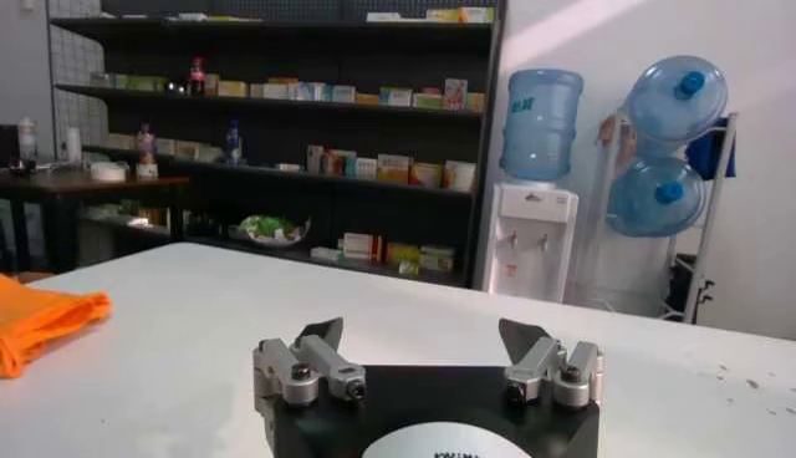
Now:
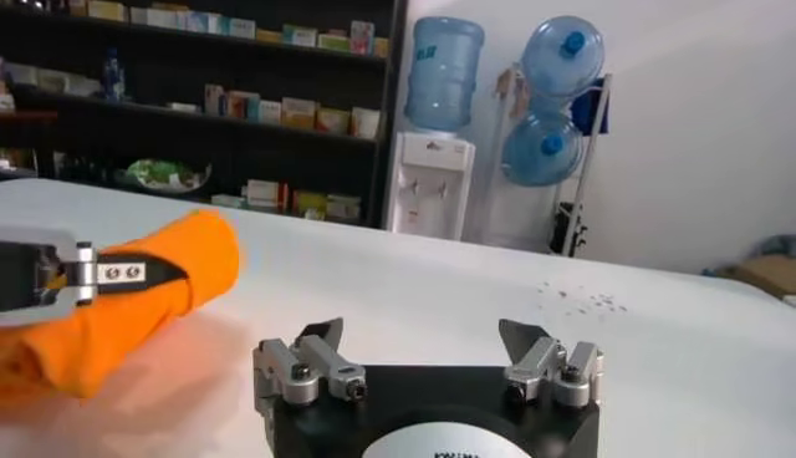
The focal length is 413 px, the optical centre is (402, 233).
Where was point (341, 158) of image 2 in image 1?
[434, 211]
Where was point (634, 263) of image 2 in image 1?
[779, 324]
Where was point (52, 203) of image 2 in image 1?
[196, 267]
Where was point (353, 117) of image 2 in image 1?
[447, 170]
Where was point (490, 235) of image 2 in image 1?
[596, 290]
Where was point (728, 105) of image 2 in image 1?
out of view
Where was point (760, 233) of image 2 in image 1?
out of view
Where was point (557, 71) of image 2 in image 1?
[670, 114]
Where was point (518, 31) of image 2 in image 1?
[618, 76]
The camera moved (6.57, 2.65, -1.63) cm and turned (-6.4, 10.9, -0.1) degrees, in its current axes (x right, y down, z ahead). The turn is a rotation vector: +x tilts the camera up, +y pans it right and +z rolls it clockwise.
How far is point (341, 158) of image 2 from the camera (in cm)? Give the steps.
In image 1: (434, 211)
Lens distortion: small
With the camera's turn undone = (434, 211) rotated by (6.4, -10.9, 0.1) degrees = (355, 164)
Shift in x = 355 - 341 = 14 px
Pixels from centre = 355 - 402 = -47 px
Depth = (focal length * move right - pixels from centre * move ahead) / shift = (413 * 6.57 - (-47) * (-1.63)) / 14 = (2713.41 - 76.61) / 14 = 2636.8 / 14 = 188.3 cm
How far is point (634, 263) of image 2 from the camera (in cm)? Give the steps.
In image 1: (779, 324)
Lens distortion: small
With the camera's turn undone = (779, 324) rotated by (6.4, -10.9, 0.1) degrees = (650, 268)
Shift in x = 650 - 634 = 16 px
Pixels from centre = 650 - 402 = 248 px
Depth = (focal length * move right - pixels from centre * move ahead) / shift = (413 * 6.57 - 248 * (-1.63)) / 16 = (2713.41 - (-404.24)) / 16 = 3117.65 / 16 = 194.9 cm
